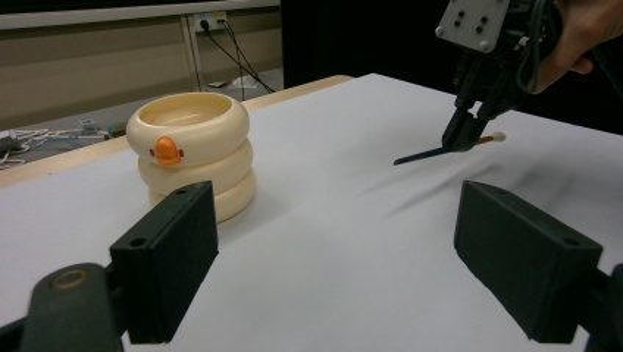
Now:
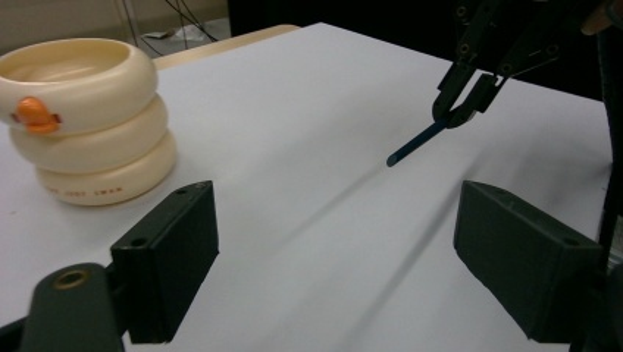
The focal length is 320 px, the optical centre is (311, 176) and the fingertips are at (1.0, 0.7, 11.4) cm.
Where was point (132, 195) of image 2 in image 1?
[222, 219]
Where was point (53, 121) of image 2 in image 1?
[178, 155]
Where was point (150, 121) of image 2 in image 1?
[241, 157]
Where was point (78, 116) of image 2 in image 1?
[194, 152]
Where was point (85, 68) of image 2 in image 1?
[193, 114]
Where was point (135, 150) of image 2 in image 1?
[229, 181]
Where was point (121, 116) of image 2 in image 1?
[223, 153]
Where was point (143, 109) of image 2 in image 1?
[237, 148]
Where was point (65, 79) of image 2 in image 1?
[186, 124]
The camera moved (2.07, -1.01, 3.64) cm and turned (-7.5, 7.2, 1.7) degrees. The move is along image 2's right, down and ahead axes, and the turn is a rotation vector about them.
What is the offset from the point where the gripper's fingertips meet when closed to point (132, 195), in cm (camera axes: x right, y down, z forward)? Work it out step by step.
Same point in image 1: (222, 219)
Lens distortion: small
With the camera's turn undone = (222, 219) rotated by (7.5, -7.2, -1.7) degrees = (179, 181)
Parallax in x = 179 - 132 = 47 px
Pixels from centre = 179 - 311 = -132 px
Depth = (focal length * move right - pixels from centre * move ahead) / parallax = (320 * 2.07 - (-132) * 3.64) / 47 = (662.4 - (-480.48)) / 47 = 1142.88 / 47 = 24.3 cm
Right of the camera = (x - centre x) * depth / focal length = (132 - 311) * 24.3 / 320 = -13.6 cm
Down from the camera = (y - centre y) * depth / focal length = (195 - 176) * 24.3 / 320 = 1.4 cm
From the fingertips = (right, down, depth) - fingertips = (-13.6, 1.4, 24.3) - (1.0, 0.7, 11.4) = (-14.6, 0.7, 12.9) cm
Between the fingers? no
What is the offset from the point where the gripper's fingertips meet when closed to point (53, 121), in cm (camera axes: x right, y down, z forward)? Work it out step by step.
Same point in image 1: (178, 155)
Lens distortion: small
With the camera's turn undone = (178, 155) rotated by (7.5, -7.2, -1.7) degrees = (124, 114)
Parallax in x = 124 - 53 = 71 px
Pixels from centre = 124 - 311 = -187 px
Depth = (focal length * move right - pixels from centre * move ahead) / parallax = (320 * 2.07 - (-187) * 3.64) / 71 = (662.4 - (-680.68)) / 71 = 1343.08 / 71 = 18.9 cm
Right of the camera ≈ -15.4 cm
Down from the camera ≈ -3.3 cm
From the fingertips = (right, down, depth) - fingertips = (-15.4, -3.3, 18.9) - (1.0, 0.7, 11.4) = (-16.4, -4.0, 7.5) cm
Between the fingers? no
